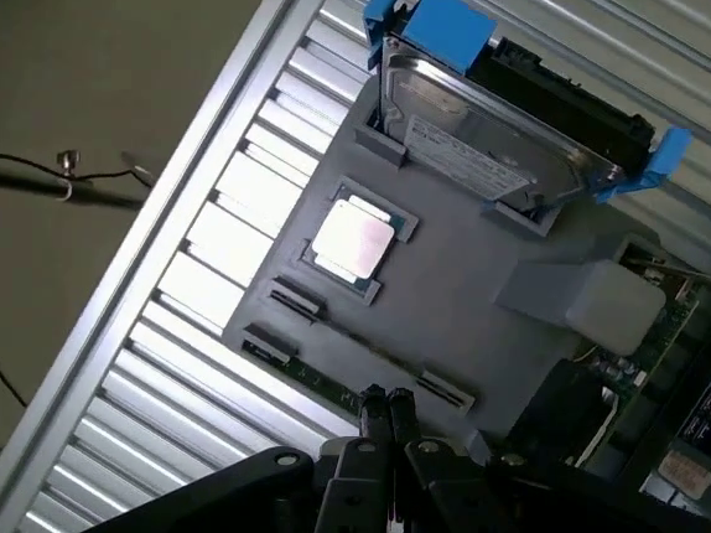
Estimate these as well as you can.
1. what is distance of the square silver processor chip to the camera
Tell me briefly.
About 11.9 inches.
2. What distance separates the point at x=662, y=427 from the point at x=326, y=415? Tell me briefly.
Somewhere around 8.4 inches.
3. Where in the image do you see a grey holder tray, and how far from the camera (in inches)?
x=450, y=305, 12.3 inches
4. Where in the image do you see any ram, and how far from the camera (in inches)?
x=323, y=373, 12.5 inches
5. Out of the point at x=27, y=373 and the point at x=162, y=239, which one is the farther away? Tell me briefly.
Farther: the point at x=27, y=373
